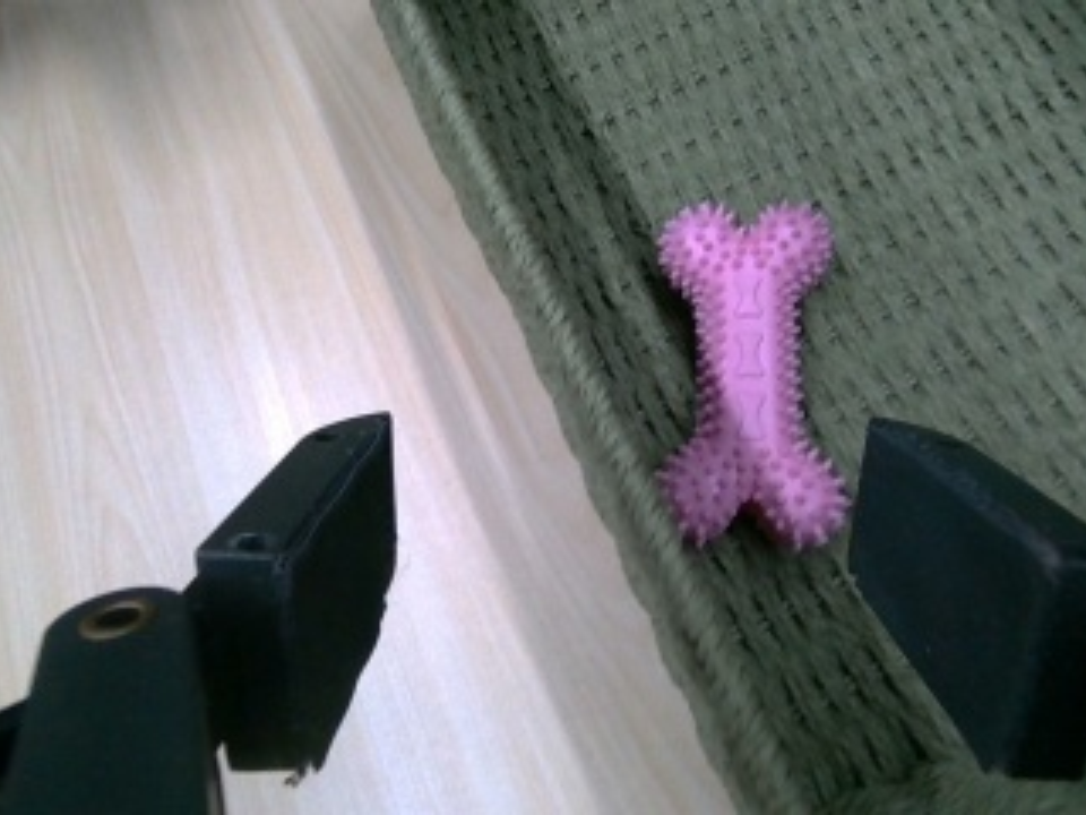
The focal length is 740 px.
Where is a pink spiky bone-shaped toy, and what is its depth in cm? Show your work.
Location: (751, 375)
Endpoints: (753, 225), (753, 511)
Size in pixels = 511 − 225 = 286 px
Physical size ≈ 9.5 cm
Depth = focal length × physical size ÷ size in pixels = 740 × 9.5 ÷ 286 = 24.6 cm
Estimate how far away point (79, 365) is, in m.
0.305
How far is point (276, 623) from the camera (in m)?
0.069
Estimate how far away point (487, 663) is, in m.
0.248
